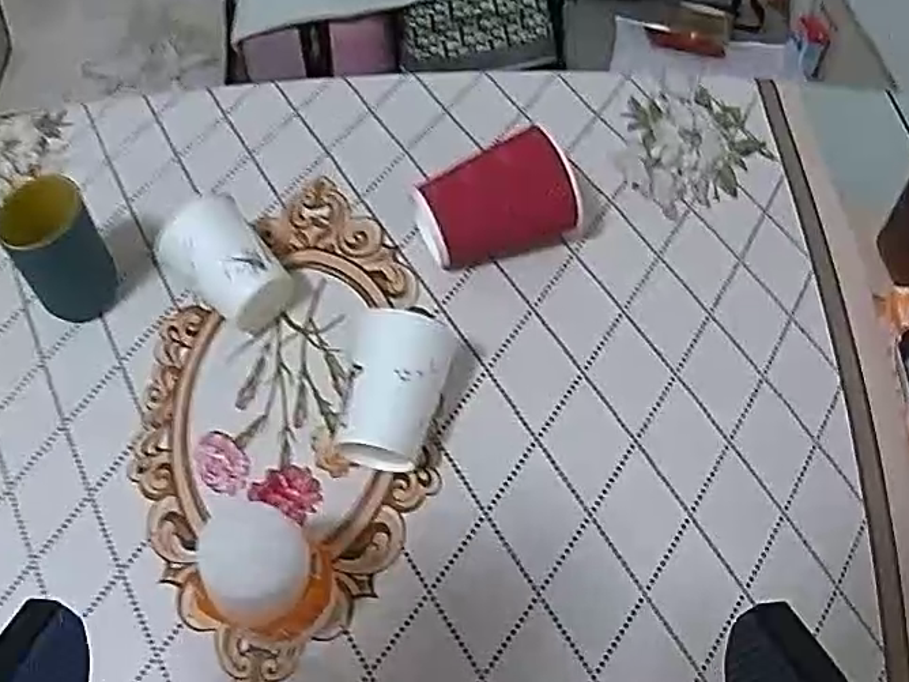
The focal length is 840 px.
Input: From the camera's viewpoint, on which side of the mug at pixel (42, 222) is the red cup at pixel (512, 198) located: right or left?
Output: Right.
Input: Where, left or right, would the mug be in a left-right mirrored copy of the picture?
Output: Right.
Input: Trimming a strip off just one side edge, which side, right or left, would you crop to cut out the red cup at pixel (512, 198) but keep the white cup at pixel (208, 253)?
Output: Right.
